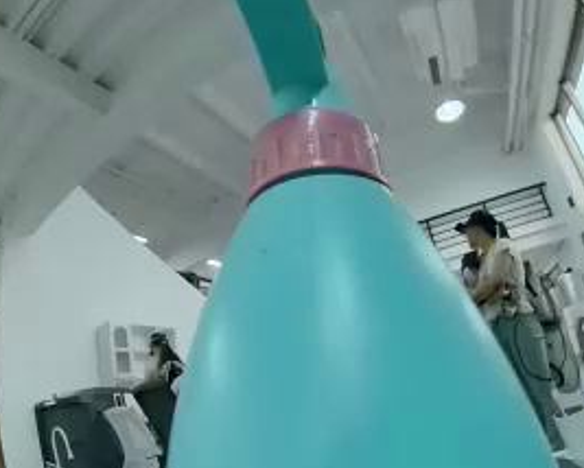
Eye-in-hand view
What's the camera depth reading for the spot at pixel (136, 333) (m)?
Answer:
3.91 m
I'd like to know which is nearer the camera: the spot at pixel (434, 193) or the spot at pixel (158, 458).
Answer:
the spot at pixel (158, 458)
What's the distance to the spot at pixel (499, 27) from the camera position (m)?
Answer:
4.22 m
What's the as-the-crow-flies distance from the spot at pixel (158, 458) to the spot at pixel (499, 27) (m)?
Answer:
6.59 m
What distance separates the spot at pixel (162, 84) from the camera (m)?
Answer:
1.78 m
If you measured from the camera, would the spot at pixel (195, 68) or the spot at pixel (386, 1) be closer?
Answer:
the spot at pixel (195, 68)
